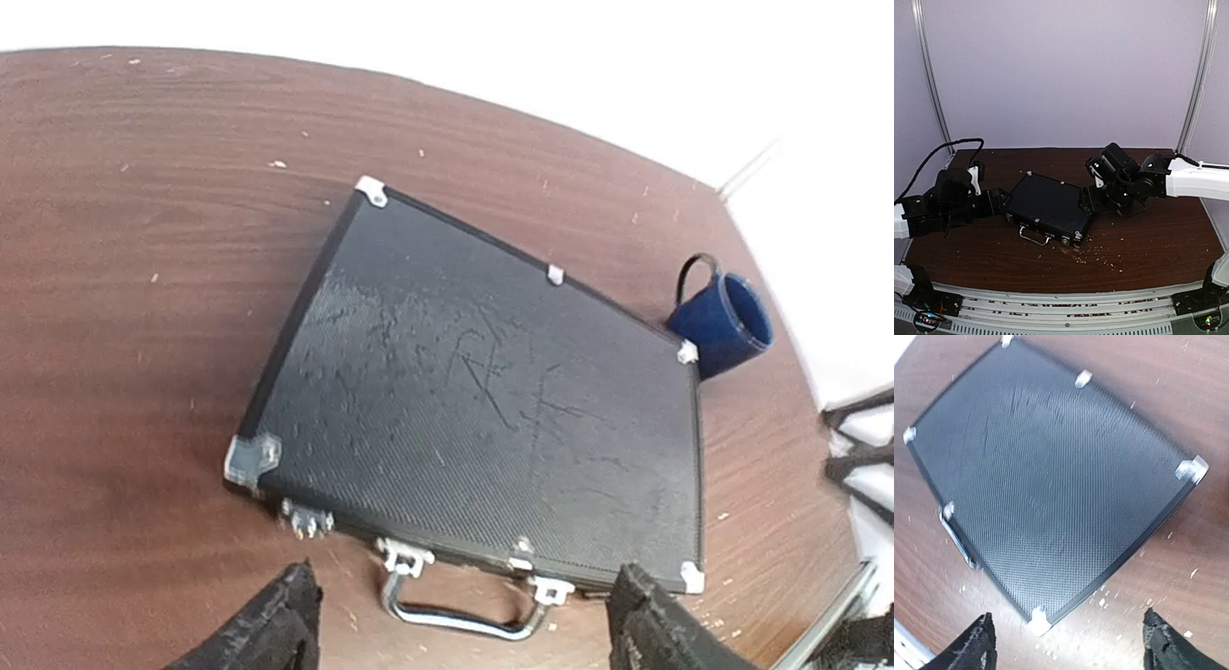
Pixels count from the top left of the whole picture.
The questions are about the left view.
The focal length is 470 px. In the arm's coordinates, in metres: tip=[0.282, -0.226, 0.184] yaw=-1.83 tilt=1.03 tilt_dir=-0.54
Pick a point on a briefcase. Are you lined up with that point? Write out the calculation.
Briefcase: pixel (489, 406)
Where the gripper would land, going straight down: (326, 593)
Error right in the image: about 0.066 m
Error up in the image: about 0.101 m
Image right, in the arm's axes = (cos(yaw), sin(yaw)) = (cos(-1.83), sin(-1.83)) = (-0.256, -0.967)
Image up, in the arm's axes = (-sin(yaw), cos(yaw)) = (0.967, -0.256)
Move = error right * image right + error up * image up = 0.066 * (-0.256, -0.967) + 0.101 * (0.967, -0.256) = (0.081, -0.090) m
New position = tip + move = (0.282, -0.226) + (0.081, -0.090) = (0.363, -0.316) m
Length of the move = sqrt(0.081^2 + (-0.090)^2) = 0.121 m
Lined up (within 0.02 m)? 0.121 >= 0.02, so no
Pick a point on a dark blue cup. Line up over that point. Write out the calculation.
Dark blue cup: pixel (726, 326)
Where the gripper would land, going straight down: (326, 593)
Error right in the image: about 0.313 m
Error up in the image: about 0.220 m
Image right, in the arm's axes = (cos(yaw), sin(yaw)) = (cos(-1.83), sin(-1.83)) = (-0.256, -0.967)
Image up, in the arm's axes = (-sin(yaw), cos(yaw)) = (0.967, -0.256)
Move = error right * image right + error up * image up = 0.313 * (-0.256, -0.967) + 0.220 * (0.967, -0.256) = (0.133, -0.359) m
New position = tip + move = (0.282, -0.226) + (0.133, -0.359) = (0.415, -0.585) m
Length of the move = sqrt(0.133^2 + (-0.359)^2) = 0.383 m
Lined up before the move (within 0.02 m)? 0.383 >= 0.02, so no
